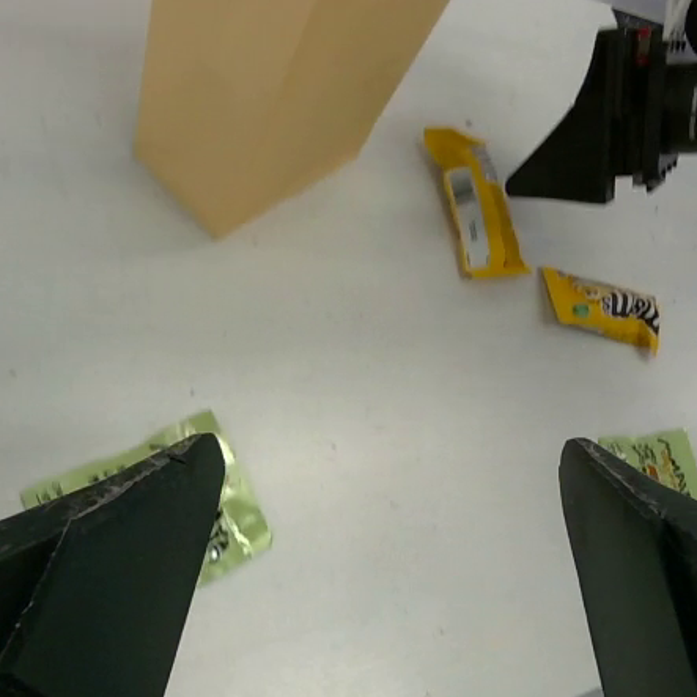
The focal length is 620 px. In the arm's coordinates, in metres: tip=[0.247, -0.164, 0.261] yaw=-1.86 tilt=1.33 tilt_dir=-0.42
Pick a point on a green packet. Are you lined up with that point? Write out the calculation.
Green packet: pixel (241, 532)
Going straight down, the gripper lands at: (195, 563)
Offset right in the image ~ 0.024 m
Offset up in the image ~ 0.019 m
Image right, in the arm's axes = (cos(yaw), sin(yaw)) = (cos(-1.86), sin(-1.86)) = (-0.285, -0.958)
Image up, in the arm's axes = (-sin(yaw), cos(yaw)) = (0.958, -0.285)
Move = offset right * image right + offset up * image up = 0.024 * (-0.285, -0.958) + 0.019 * (0.958, -0.285) = (0.011, -0.028) m
New position = tip + move = (0.247, -0.164) + (0.011, -0.028) = (0.258, -0.192) m
Distance to move = sqrt(0.011**2 + (-0.028)**2) = 0.030 m
Lined up (within 0.02 m)? 0.030 >= 0.02, so no
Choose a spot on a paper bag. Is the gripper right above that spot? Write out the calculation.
Paper bag: pixel (266, 90)
Going straight down, the gripper lands at: (195, 563)
Offset right in the image ~ -0.024 m (as if seen from straight overhead; perspective puts the point's pixel right of the landing spot)
Offset up in the image ~ 0.203 m
Image right, in the arm's axes = (cos(yaw), sin(yaw)) = (cos(-1.86), sin(-1.86)) = (-0.285, -0.958)
Image up, in the arm's axes = (-sin(yaw), cos(yaw)) = (0.958, -0.285)
Move = offset right * image right + offset up * image up = -0.024 * (-0.285, -0.958) + 0.203 * (0.958, -0.285) = (0.201, -0.035) m
New position = tip + move = (0.247, -0.164) + (0.201, -0.035) = (0.448, -0.199) m
Distance to move = sqrt(0.201**2 + (-0.035)**2) = 0.204 m
Lined up (within 0.02 m)? 0.204 >= 0.02, so no
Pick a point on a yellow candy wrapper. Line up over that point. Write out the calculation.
Yellow candy wrapper: pixel (490, 247)
Going straight down, the gripper lands at: (195, 563)
Offset right in the image ~ 0.192 m
Offset up in the image ~ 0.260 m
Image right, in the arm's axes = (cos(yaw), sin(yaw)) = (cos(-1.86), sin(-1.86)) = (-0.285, -0.958)
Image up, in the arm's axes = (-sin(yaw), cos(yaw)) = (0.958, -0.285)
Move = offset right * image right + offset up * image up = 0.192 * (-0.285, -0.958) + 0.260 * (0.958, -0.285) = (0.194, -0.258) m
New position = tip + move = (0.247, -0.164) + (0.194, -0.258) = (0.441, -0.422) m
Distance to move = sqrt(0.194**2 + (-0.258)**2) = 0.323 m
Lined up before moving (within 0.02 m)? 0.323 >= 0.02, so no
